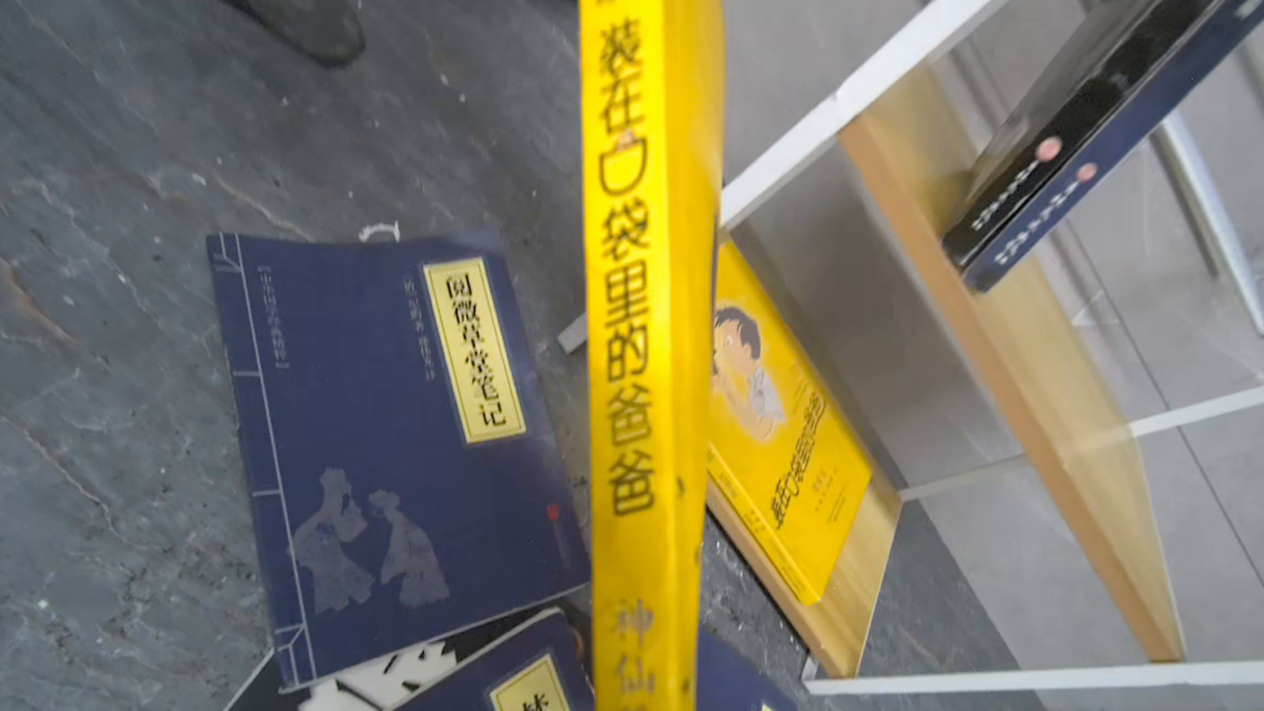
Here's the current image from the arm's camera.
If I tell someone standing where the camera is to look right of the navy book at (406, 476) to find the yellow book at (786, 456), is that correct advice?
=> yes
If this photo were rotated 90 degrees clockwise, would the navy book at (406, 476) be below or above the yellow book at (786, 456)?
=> above
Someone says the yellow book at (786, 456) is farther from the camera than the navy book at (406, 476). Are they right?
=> yes
